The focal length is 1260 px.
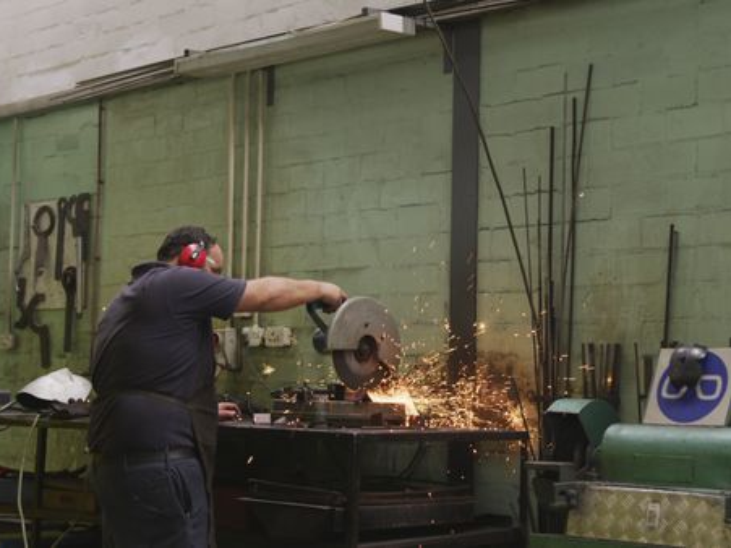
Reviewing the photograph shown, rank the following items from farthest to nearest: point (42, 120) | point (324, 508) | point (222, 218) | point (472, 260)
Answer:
point (42, 120), point (222, 218), point (472, 260), point (324, 508)

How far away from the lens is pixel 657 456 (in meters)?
3.60

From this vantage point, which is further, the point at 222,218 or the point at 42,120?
the point at 42,120

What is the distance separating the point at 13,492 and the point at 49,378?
1.54 feet

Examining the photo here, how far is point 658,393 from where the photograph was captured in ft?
12.6

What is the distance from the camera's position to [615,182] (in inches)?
172

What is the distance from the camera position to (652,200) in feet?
14.0

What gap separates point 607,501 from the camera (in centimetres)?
361

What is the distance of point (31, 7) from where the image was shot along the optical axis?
23.0 feet

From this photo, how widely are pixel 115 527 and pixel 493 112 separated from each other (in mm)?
2083

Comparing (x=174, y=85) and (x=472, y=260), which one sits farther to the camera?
(x=174, y=85)

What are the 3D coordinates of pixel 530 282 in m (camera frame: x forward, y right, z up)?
(4.58, 0.60, -0.03)

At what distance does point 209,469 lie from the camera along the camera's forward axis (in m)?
3.90

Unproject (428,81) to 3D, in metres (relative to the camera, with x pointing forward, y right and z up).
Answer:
(5.02, 0.25, 0.77)

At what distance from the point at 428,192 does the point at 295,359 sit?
993 millimetres

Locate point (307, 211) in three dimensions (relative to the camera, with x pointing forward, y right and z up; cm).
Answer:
(546, -25, 27)

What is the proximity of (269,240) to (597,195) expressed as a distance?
1.73 meters

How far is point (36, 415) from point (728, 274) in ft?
8.69

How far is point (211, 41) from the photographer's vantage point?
6031 millimetres

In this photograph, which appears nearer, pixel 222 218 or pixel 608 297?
pixel 608 297

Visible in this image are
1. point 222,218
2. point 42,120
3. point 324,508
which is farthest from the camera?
point 42,120

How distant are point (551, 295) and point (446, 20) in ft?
3.95

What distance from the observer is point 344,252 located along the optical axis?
208 inches
